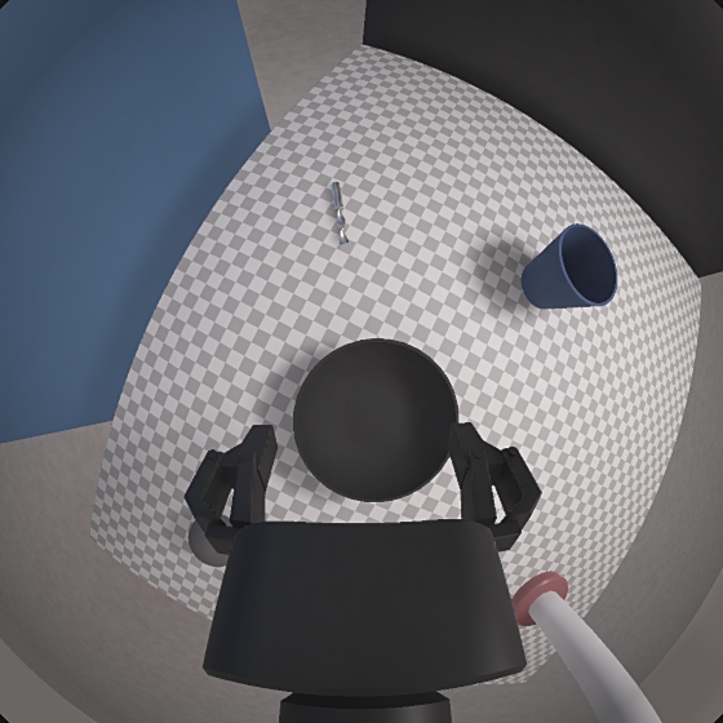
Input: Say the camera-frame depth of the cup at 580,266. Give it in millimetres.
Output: The cup at 580,266 sits about 271 mm away.
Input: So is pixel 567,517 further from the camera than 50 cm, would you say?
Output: No
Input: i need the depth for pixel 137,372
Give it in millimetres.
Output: Roughly 282 mm.
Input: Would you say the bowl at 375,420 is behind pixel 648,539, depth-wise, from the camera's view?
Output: No
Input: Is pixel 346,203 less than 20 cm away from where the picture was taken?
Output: No
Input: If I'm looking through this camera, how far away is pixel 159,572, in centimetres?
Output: Roughly 27.3 cm.
